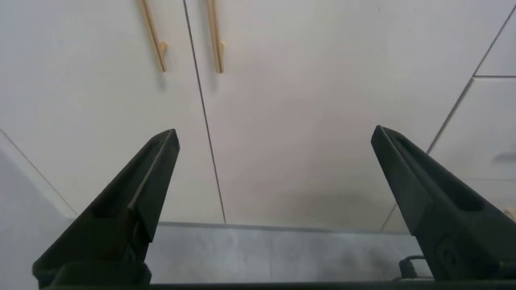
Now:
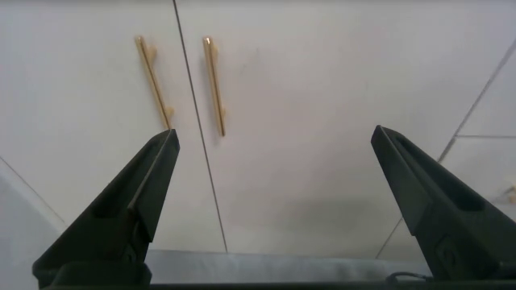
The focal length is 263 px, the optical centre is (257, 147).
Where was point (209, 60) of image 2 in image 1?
out of view
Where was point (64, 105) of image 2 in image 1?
[49, 42]
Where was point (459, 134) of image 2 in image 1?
[474, 76]
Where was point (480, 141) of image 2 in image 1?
[498, 84]
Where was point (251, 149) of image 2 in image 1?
[251, 96]
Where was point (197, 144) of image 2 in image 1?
[193, 91]
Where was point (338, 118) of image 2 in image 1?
[345, 55]
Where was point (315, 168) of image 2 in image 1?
[319, 120]
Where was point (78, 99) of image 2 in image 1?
[63, 34]
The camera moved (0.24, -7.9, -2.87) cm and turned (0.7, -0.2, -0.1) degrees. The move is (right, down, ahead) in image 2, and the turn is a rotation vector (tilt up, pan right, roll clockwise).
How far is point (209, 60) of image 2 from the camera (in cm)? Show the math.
Same point in image 1: out of view, so can't triangulate
Depth by eye: about 31.8 cm
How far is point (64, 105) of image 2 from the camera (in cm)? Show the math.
Same point in image 1: (49, 42)
Lens distortion: small
With the camera's turn undone = (49, 42) rotated by (-0.7, 0.2, 0.1) degrees = (52, 46)
Parallax in y = 46 - 105 = -59 px
Pixels from centre = 46 - 147 = -101 px
Depth = (focal length * move down - pixels from centre * move ahead) / parallax = (263 * (-7.9) - (-101) * (-2.87)) / (-59) = (-2077.7 - 289.87) / (-59) = -2367.57 / (-59) = 40.1 cm
